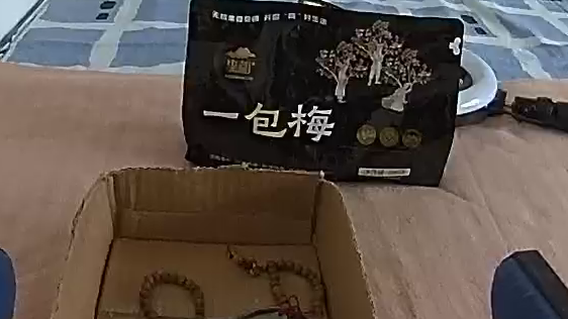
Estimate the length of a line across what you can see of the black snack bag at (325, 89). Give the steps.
Real size ~ 23.5 cm
Edges: (185, 73), (456, 105)
Size in pixels = sqrt((456 - 185)**2 + (105 - 73)**2) = 273 px
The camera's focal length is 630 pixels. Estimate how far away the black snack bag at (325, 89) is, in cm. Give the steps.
Distance = focal length * real size / size in pixels = 630 * 23.5 / 273 = 54.2 cm
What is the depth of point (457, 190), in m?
0.54
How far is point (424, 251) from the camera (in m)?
0.46
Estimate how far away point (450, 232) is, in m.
0.48
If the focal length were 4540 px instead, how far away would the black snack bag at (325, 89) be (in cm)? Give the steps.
Distance = focal length * real size / size in pixels = 4540 * 23.5 / 273 = 390.8 cm
